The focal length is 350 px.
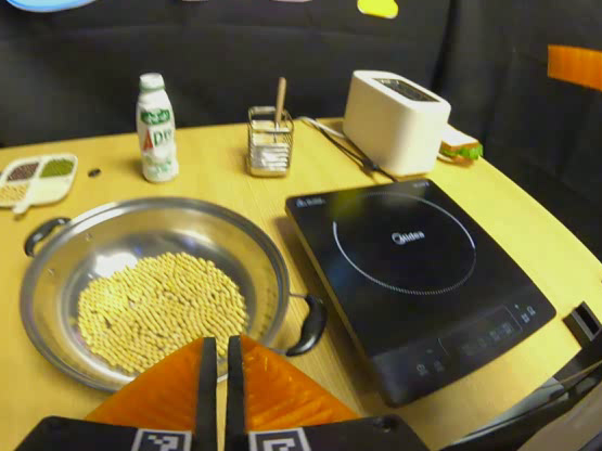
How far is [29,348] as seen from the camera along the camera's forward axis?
276mm

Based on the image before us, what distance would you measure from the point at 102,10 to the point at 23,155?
413mm

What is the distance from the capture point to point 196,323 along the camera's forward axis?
1.153ft

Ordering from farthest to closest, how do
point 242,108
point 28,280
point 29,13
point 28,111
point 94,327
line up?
point 242,108, point 28,111, point 29,13, point 94,327, point 28,280

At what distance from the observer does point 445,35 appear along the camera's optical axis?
94.6 centimetres

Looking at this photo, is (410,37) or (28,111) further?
(410,37)

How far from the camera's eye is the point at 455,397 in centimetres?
31.9

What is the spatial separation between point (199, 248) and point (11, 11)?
696 mm

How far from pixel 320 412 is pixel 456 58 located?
107.4 cm

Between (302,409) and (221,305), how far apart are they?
29.9cm

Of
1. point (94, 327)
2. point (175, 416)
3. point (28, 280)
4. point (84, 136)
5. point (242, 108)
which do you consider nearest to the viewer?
point (175, 416)

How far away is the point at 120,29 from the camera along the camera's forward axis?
22.26 inches

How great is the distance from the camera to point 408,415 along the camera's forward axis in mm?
299

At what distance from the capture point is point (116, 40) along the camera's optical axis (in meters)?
0.58

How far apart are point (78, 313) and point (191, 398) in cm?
31.0

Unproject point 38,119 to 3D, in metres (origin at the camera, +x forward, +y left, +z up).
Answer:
(0.588, 0.590, 0.264)

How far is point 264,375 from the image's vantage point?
0.369ft

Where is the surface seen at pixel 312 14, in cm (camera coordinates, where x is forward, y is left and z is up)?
(74.4, -6.5, 60.6)

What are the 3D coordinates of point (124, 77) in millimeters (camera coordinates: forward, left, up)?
(648, 393, 383)

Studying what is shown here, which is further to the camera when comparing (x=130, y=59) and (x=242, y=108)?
(x=242, y=108)

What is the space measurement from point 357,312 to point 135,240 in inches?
11.22

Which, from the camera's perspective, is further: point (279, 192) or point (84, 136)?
point (84, 136)

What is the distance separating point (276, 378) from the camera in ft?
0.36
